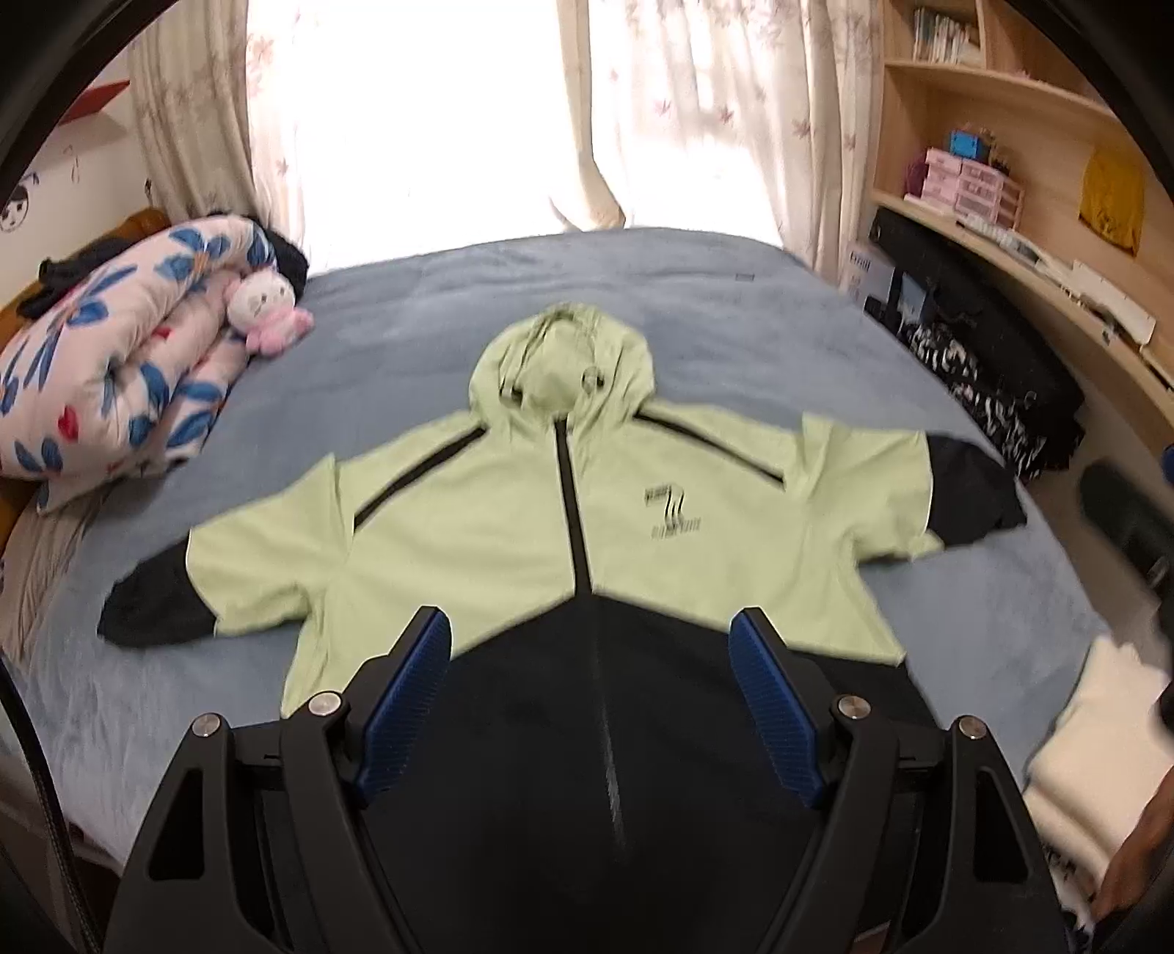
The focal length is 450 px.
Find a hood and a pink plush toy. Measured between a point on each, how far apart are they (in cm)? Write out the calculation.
Hood: at (569, 362), depth ~ 59.8 cm
Pink plush toy: at (263, 312), depth ~ 71.0 cm
Difference in the image plane ~ 68.0 cm
Depth difference = 71.0 - 59.8 = 11.2 cm
Straight-line distance = sqrt(difference in the image plane**2 + depth difference**2) = sqrt(68.0**2 + 11.2**2) = 68.9 cm
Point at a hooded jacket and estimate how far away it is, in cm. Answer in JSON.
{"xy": [588, 528], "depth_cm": 44.7}
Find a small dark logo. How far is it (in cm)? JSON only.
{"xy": [674, 525], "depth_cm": 44.3}
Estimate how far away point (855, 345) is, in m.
0.691
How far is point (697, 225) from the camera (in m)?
1.185
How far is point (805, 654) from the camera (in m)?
0.329
